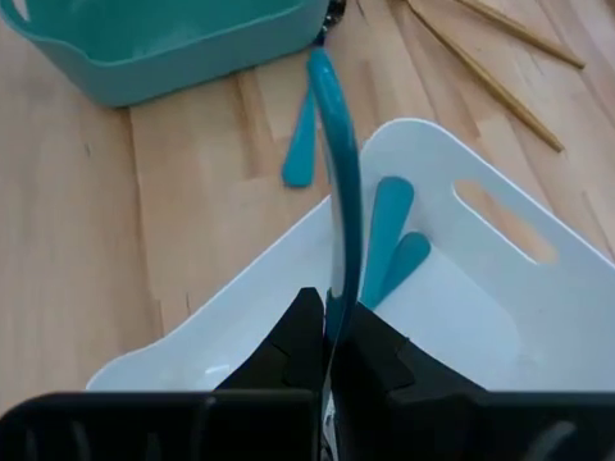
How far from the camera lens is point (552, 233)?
0.179 m

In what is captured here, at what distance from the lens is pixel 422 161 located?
0.681 feet

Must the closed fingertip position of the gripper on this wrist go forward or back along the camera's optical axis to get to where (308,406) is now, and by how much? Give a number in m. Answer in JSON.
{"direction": "back", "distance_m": 0.074}

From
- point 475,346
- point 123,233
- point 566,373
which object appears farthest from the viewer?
point 123,233

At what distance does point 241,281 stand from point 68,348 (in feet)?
0.380

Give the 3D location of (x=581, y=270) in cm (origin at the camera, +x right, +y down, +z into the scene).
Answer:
(11.5, 1.7, 17.9)

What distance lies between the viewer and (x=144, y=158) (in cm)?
27.2

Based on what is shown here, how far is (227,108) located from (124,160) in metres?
0.078

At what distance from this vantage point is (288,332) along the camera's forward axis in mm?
78

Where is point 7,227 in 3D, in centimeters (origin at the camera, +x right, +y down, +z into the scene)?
(-19.0, -0.2, 25.2)

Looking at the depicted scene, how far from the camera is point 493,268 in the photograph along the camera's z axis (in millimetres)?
220

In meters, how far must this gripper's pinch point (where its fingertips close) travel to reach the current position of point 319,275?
0.134

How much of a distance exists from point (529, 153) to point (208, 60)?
0.221m

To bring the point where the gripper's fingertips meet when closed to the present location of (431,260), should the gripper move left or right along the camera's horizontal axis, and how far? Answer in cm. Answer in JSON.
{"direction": "right", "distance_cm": 6.7}

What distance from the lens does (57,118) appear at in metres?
0.281

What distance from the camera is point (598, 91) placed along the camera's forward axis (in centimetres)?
30.2

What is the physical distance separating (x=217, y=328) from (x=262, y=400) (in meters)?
0.192

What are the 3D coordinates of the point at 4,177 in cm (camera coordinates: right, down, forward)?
(-20.1, -3.5, 26.4)

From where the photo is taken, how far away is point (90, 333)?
231 mm

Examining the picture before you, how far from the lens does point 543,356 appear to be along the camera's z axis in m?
0.214

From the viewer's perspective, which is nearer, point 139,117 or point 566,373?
point 566,373

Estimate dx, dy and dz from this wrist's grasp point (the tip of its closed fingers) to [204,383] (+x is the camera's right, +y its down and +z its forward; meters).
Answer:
(-0.061, 0.063, 0.110)

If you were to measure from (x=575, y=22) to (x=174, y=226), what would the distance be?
33.5 cm

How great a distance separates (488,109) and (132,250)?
0.257m

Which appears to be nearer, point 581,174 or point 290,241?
point 290,241

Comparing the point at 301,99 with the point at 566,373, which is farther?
the point at 301,99

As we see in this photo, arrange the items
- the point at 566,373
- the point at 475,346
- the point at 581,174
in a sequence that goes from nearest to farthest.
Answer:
the point at 566,373
the point at 475,346
the point at 581,174
